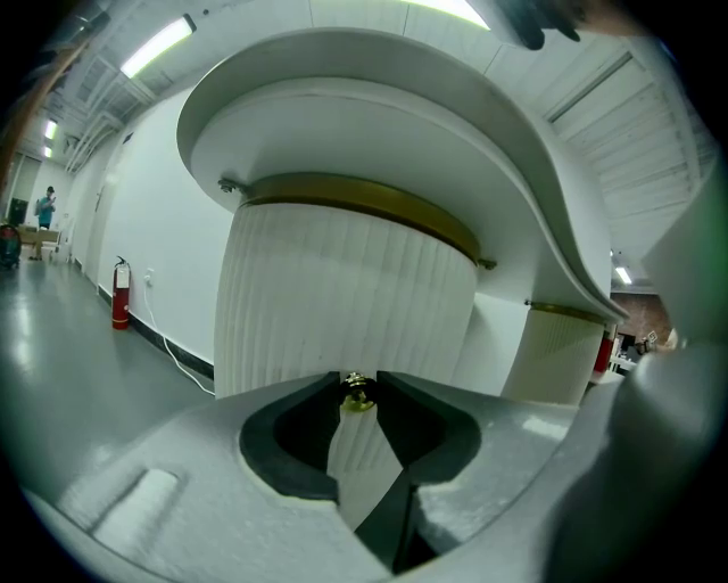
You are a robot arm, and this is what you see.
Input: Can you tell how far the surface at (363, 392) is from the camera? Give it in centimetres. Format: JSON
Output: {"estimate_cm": 10.5}
